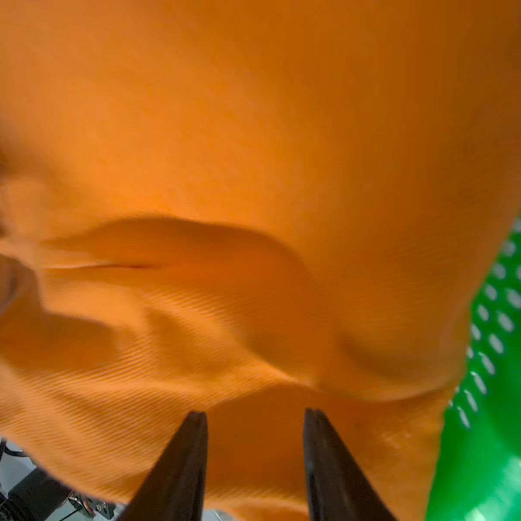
The forward offset of the cloth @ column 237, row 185 from the gripper's fingertips along the gripper's pointing direction is four centimetres.
Pointing the fingers straight at the cloth calls for a shift of one centimetre left and six centimetres up.
